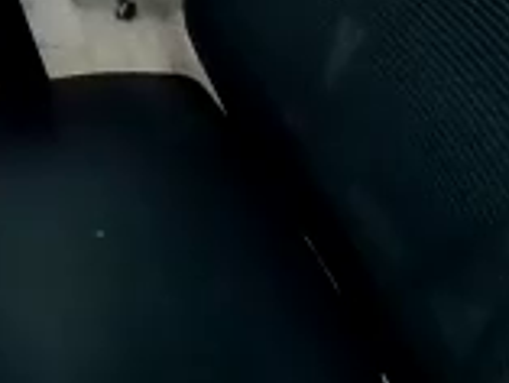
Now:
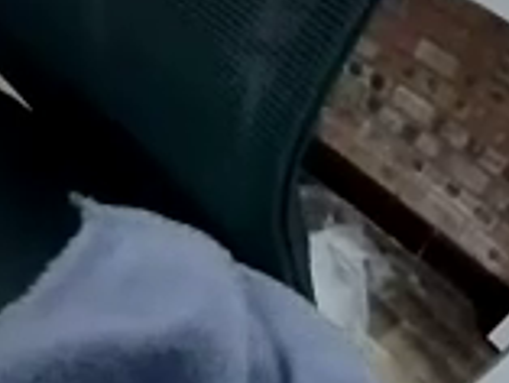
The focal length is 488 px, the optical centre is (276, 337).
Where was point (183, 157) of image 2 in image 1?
[399, 273]
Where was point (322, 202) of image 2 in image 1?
hidden
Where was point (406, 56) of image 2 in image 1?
out of view
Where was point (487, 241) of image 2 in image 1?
out of view
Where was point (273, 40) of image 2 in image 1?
out of view
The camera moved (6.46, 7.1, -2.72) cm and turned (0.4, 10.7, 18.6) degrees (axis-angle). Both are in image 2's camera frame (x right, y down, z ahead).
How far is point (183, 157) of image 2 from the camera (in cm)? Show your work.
Match in image 1: (399, 273)
Lens distortion: too large to triangulate
Depth ≈ 30.3 cm
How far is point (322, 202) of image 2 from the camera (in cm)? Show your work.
Match in image 1: hidden, so can't triangulate
Depth ≈ 111.5 cm
